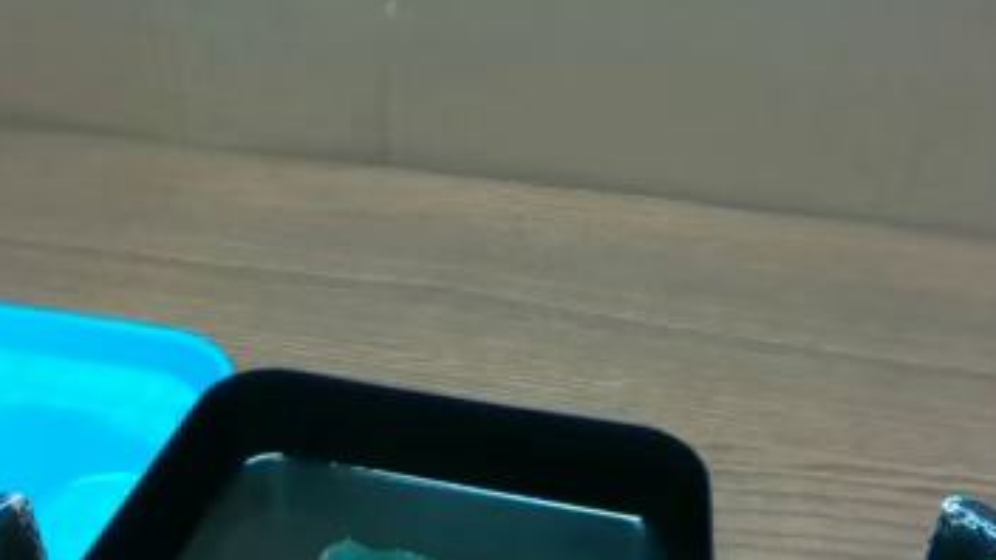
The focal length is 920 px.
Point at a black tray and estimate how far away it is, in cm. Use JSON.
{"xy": [547, 499], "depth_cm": 35.0}
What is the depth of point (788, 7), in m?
0.562
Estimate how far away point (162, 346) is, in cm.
41.7
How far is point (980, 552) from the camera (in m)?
0.085
